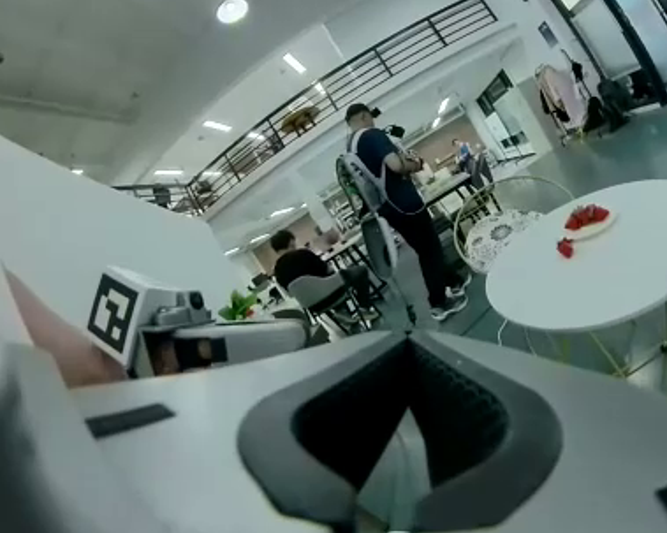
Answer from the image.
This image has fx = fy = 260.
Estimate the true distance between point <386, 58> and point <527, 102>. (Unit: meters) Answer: 2.989 m or so.
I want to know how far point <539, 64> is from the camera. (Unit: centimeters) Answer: Depth: 300.7 cm.
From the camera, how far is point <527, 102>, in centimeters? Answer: 354.8 cm from the camera.
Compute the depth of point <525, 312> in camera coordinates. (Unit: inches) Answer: 15.5 in.
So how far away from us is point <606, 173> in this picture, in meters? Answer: I'd say 1.748 m.
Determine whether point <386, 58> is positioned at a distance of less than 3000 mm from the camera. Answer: no
